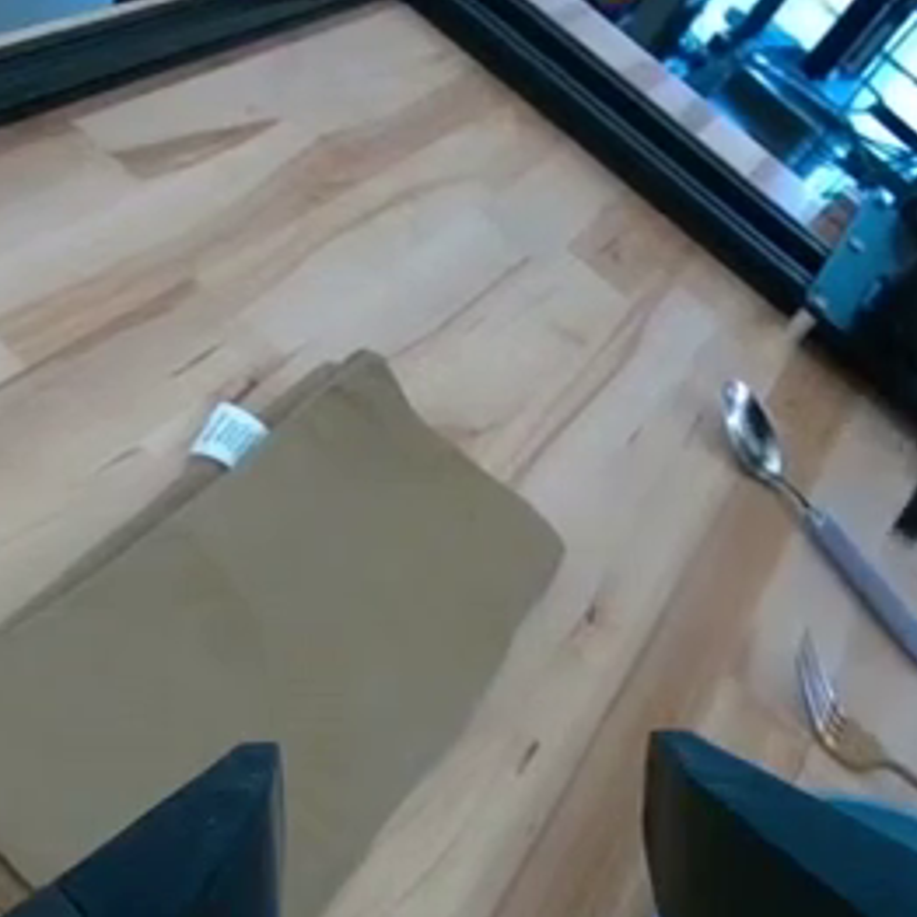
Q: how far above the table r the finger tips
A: 19.5 cm
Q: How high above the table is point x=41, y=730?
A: 1.5 cm
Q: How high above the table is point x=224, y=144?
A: 0.0 cm
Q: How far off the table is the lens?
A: 28.0 cm
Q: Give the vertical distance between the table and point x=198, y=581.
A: 1.6 cm
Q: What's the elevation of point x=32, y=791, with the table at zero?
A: 1.5 cm
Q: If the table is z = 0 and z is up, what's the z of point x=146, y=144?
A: 0.0 cm
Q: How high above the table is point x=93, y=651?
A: 1.6 cm
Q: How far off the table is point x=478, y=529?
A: 1.5 cm
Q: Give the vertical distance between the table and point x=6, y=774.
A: 1.5 cm
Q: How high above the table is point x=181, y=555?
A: 1.7 cm
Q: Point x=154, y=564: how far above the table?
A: 1.7 cm
